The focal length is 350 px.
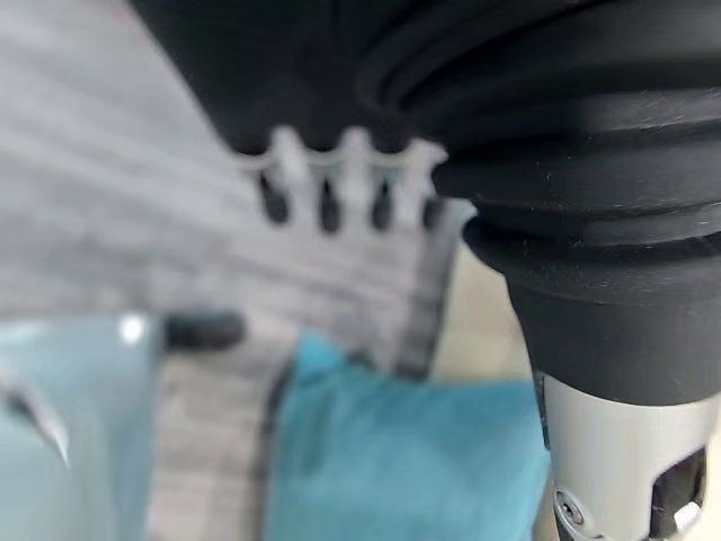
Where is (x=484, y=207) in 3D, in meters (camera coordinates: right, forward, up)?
(0.028, 0.084, 0.020)

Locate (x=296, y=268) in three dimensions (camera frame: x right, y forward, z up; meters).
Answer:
(-0.125, 0.616, 0.038)

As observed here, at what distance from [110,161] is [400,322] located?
1.785 feet

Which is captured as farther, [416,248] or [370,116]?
[416,248]

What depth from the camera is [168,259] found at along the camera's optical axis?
55.9 cm

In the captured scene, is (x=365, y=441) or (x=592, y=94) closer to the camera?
(x=592, y=94)

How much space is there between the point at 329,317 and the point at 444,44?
0.580m

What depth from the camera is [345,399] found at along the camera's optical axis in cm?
49.0

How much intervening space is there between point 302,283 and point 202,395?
0.235 meters

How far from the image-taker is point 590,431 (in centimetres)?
10.0

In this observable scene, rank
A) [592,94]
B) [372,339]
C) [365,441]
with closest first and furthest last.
[592,94] < [365,441] < [372,339]

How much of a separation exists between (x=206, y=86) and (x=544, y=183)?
7.6 centimetres

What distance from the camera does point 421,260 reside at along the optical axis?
2.315 ft

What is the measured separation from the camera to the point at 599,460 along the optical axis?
0.374ft

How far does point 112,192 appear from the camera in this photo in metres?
0.544

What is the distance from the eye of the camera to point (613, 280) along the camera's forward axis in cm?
6.2

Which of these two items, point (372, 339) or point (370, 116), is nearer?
point (370, 116)

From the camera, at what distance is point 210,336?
564 millimetres

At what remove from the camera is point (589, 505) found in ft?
0.406

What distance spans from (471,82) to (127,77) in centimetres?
70.9

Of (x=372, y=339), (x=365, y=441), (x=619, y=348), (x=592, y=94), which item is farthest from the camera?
(x=372, y=339)

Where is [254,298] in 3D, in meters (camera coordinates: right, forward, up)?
(-0.192, 0.591, -0.012)

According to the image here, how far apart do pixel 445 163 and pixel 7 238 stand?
26.73 inches
